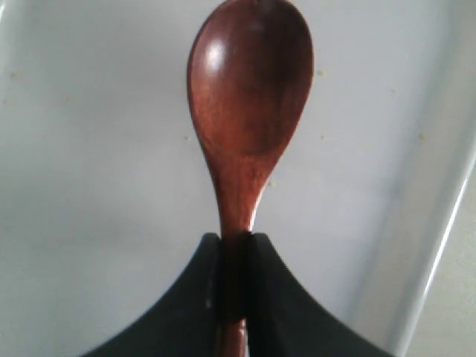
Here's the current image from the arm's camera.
**Question:** What vertical offset, in the gripper frame, lies between the wooden spoon at (x=249, y=127) and the gripper's approach axis? (in mm) Leave out the unit. Positive means down.
**Answer:** -45

**Question:** What side-to-side motion aligns the claw with the wooden spoon at (x=249, y=127)? (in mm) Leave out the unit. Positive means right.
**Answer:** 4

